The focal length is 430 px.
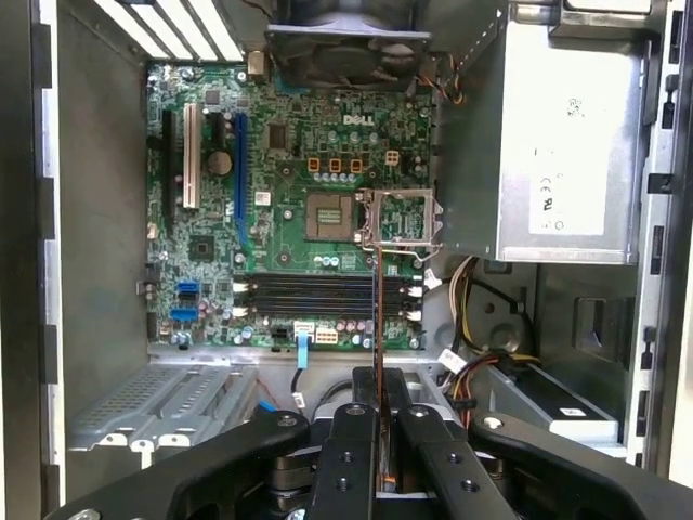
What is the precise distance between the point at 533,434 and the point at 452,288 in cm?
28.6

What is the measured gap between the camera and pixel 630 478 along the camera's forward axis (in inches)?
3.23

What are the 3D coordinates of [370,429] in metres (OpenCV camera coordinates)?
(0.006, 0.041, 0.107)

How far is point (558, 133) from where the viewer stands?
23.4cm

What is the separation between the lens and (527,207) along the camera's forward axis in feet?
0.776

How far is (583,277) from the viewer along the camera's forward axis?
1.002ft

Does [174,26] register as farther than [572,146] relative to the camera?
Yes

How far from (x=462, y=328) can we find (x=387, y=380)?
250 mm

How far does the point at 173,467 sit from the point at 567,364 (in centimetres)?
31.3

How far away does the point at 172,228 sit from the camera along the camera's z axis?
14.55 inches

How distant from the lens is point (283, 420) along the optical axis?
0.366 ft

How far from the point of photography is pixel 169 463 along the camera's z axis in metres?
0.090

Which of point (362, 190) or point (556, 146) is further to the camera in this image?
point (362, 190)

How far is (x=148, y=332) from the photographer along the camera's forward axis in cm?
37.6

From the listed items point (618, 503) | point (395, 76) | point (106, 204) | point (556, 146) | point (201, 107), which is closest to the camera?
point (618, 503)

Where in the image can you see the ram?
(376,314)

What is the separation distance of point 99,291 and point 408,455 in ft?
0.917

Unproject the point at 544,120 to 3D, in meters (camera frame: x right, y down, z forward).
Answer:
(0.108, -0.079, 0.233)
